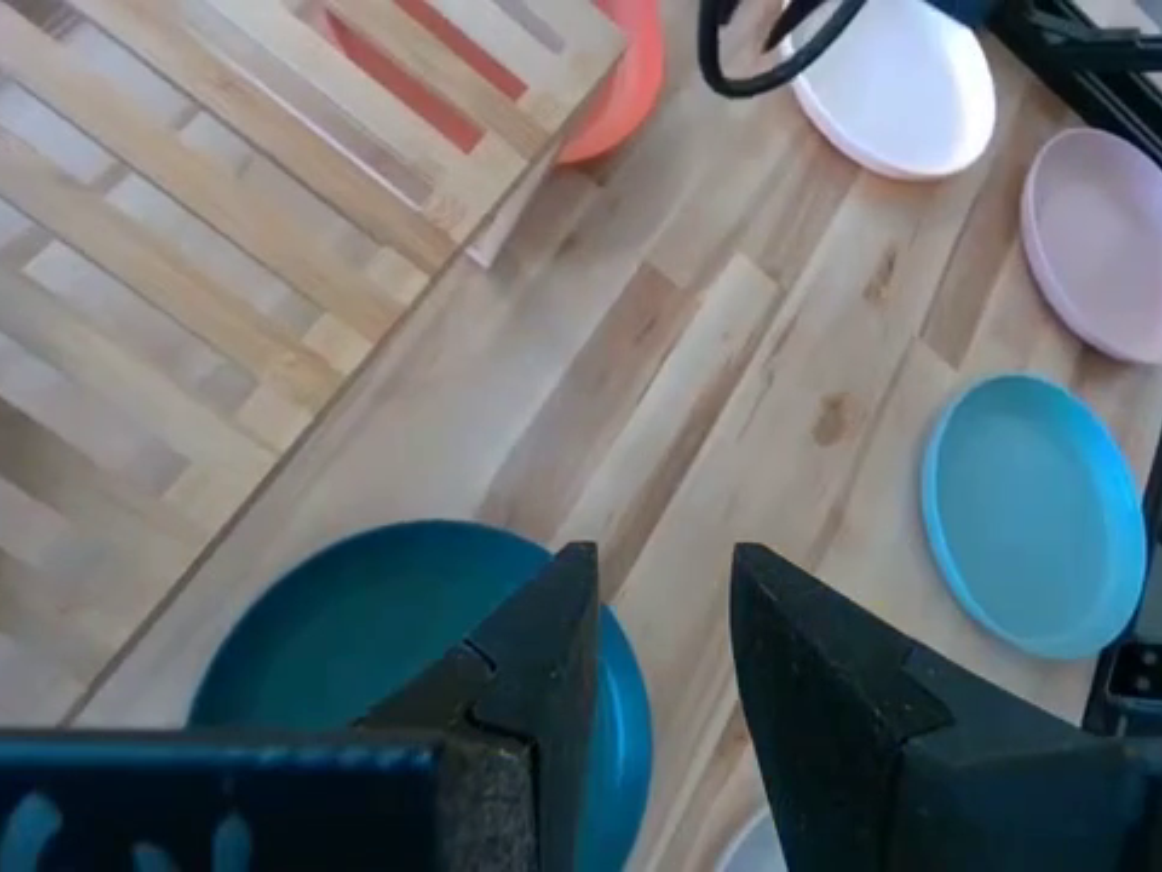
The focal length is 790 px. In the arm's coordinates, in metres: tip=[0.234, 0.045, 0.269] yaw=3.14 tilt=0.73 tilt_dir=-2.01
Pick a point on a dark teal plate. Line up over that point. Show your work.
Dark teal plate: pixel (381, 655)
Going straight down, the gripper lands at: (410, 654)
Error right in the image: about -0.015 m
Error up in the image: about -0.001 m
Image right, in the arm's axes = (cos(yaw), sin(yaw)) = (cos(3.14), sin(3.14)) = (-1.000, 0.002)
Image up, in the arm's axes = (-sin(yaw), cos(yaw)) = (-0.002, -1.000)
Move = error right * image right + error up * image up = -0.015 * (-1.000, 0.002) + (-0.001) * (-0.002, -1.000) = (0.015, 0.001) m
Goal = tip + move = (0.234, 0.045) + (0.015, 0.001) = (0.249, 0.046) m
Distance to move = sqrt(0.015^2 + 0.001^2) = 0.015 m
Lined up to begin with (within 0.02 m)? 0.015 < 0.02, so yes
